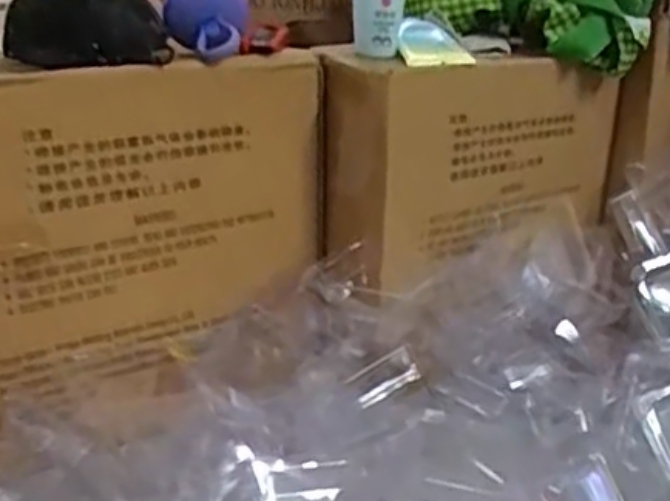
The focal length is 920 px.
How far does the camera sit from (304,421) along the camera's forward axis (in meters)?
0.623

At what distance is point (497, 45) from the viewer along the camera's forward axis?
0.770 meters

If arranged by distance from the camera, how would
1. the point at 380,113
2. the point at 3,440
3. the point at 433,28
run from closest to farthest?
the point at 3,440
the point at 380,113
the point at 433,28

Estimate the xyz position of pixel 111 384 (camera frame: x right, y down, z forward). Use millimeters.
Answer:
(-157, 96, 673)

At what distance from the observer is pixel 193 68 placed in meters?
0.643

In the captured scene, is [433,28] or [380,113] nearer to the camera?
[380,113]

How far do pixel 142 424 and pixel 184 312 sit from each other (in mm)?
106

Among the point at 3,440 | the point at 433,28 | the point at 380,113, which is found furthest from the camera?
the point at 433,28

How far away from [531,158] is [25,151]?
1.354ft

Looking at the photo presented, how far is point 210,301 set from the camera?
69.9 centimetres

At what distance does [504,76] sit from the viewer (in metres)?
0.727

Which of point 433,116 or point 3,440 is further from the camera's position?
point 433,116

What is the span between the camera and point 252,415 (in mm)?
632

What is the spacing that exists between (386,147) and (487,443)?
0.232 metres

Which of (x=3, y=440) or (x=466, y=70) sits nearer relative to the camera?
(x=3, y=440)

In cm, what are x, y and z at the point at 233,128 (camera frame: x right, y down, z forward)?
(-7.1, -8.7, 67.3)

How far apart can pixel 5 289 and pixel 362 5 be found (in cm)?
32.3

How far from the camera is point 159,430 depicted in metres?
0.606

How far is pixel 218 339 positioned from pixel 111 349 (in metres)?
0.078

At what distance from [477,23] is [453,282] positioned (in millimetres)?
237

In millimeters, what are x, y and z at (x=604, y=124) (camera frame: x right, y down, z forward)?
(248, -117, 826)

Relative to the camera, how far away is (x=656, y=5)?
2.538ft

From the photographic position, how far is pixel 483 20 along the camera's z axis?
81.1 cm
